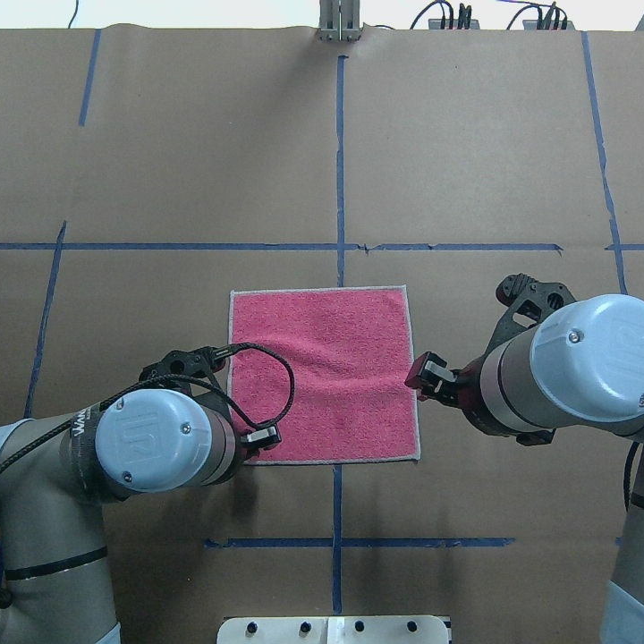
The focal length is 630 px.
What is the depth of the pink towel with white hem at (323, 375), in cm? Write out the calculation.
Physical size ≈ 24.0 cm
Edge pixels: (321, 287), (325, 463)
Size in the image = √((325 - 321)² + (463 - 287)²) = 176 px
Depth = focal length · physical size / size in the image = 630 · 24.0 / 176 = 85.9 cm
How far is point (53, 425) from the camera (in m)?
0.491
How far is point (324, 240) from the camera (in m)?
0.900
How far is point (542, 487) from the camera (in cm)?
78.4
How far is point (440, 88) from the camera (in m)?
0.999
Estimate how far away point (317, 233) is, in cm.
90.5
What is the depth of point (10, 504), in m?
0.469
